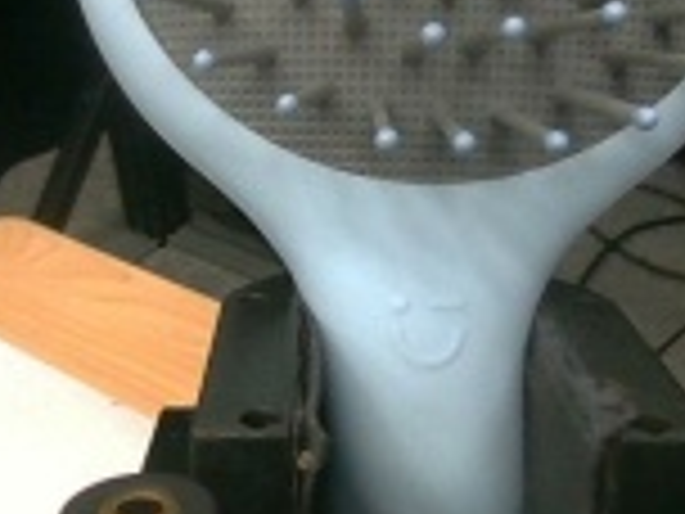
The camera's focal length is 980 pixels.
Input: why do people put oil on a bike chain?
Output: oil cuts down friction and helps stop the chain from rusting.
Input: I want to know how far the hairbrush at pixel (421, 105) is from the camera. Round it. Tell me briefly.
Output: Roughly 9 centimeters from the viewpoint.
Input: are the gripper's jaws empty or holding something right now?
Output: they're holding something, with one jaw on each side of it.
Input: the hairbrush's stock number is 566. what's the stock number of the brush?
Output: it's 566
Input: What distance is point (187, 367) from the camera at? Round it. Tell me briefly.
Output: Looks like 46 centimeters.
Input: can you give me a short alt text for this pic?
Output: pale blue hairbrush held in a black gripper
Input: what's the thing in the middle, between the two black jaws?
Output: it's a hairbrush with a light blue handle.
